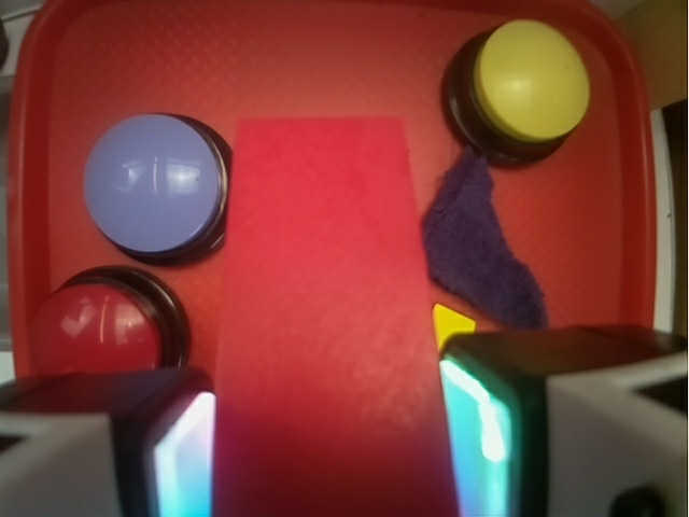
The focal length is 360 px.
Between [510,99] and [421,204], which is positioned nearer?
[510,99]

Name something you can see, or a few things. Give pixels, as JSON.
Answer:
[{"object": "red wedge block", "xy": [324, 324]}]

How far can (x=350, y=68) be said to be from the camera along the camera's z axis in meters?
0.217

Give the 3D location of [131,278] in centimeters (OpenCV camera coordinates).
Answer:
(-11.0, 0.8, 19.6)

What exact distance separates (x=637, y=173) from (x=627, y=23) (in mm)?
110

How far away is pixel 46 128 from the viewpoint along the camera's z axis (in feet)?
0.658

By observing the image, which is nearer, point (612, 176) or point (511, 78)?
point (511, 78)

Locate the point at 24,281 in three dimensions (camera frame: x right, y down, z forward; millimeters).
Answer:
(-175, 10, 192)

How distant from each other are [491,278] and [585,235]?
0.288ft

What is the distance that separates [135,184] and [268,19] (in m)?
0.132

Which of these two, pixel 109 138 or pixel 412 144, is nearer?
pixel 109 138

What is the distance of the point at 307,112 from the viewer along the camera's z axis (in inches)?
8.44

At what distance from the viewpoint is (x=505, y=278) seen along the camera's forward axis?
0.208m

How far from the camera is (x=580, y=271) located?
23.4cm

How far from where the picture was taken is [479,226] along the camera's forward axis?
0.206 meters

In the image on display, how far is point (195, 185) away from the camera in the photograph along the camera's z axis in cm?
17.9

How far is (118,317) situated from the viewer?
0.179 metres

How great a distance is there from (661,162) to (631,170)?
5.0cm
